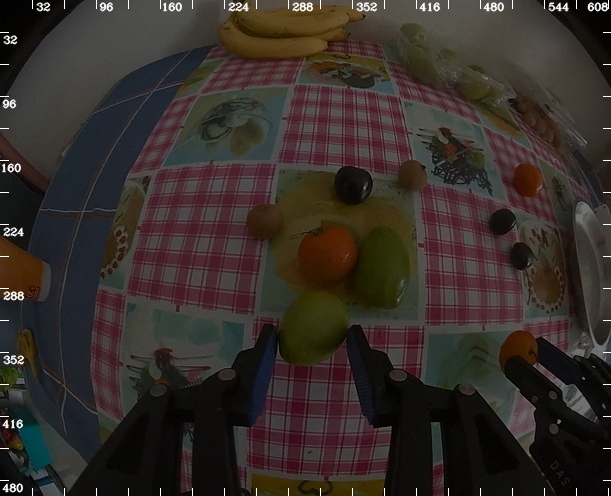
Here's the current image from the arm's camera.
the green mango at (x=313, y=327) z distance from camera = 10.8 cm
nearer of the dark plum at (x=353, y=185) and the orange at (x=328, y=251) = the orange
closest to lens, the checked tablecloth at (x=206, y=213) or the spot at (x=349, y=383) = the spot at (x=349, y=383)
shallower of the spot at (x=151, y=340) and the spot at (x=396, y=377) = the spot at (x=396, y=377)
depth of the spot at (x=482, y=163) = 19.0 cm
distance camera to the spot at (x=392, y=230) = 14.7 cm
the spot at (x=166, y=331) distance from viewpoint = 15.2 cm
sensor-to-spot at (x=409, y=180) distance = 16.2 cm
